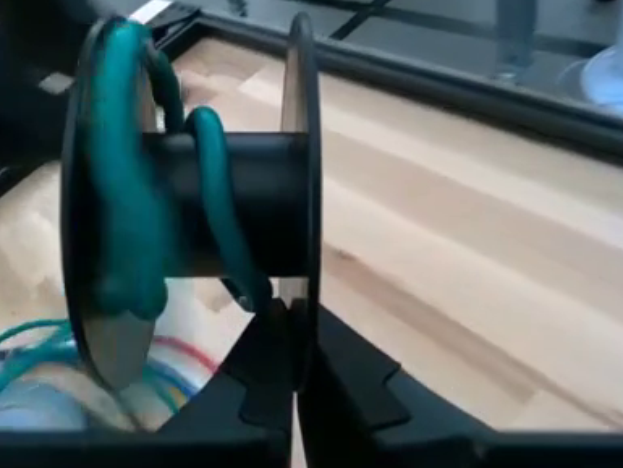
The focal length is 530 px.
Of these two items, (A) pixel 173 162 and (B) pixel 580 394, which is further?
(B) pixel 580 394

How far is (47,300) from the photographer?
40.2 cm

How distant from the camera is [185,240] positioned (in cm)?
10.2

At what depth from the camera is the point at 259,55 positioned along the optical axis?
54.6 centimetres

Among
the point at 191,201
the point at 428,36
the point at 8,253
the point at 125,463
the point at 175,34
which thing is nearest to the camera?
the point at 125,463

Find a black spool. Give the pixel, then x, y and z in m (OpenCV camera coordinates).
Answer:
(190, 208), at (-0.024, -0.005, 0.099)

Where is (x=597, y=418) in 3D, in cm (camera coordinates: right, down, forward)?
(12.9, 8.4, 25.6)

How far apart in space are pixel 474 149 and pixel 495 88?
51mm

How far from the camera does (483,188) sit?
35.9 centimetres

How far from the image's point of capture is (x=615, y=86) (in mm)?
1423

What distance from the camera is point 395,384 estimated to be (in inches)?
2.77

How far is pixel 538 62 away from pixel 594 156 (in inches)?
56.14

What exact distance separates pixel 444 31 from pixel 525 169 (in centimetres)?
166.8

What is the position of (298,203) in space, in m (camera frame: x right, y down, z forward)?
(-0.003, -0.006, 0.099)

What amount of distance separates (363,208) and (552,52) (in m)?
1.502

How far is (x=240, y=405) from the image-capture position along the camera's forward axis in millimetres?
62

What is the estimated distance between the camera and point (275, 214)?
0.099 metres

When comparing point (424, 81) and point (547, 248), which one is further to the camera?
point (424, 81)
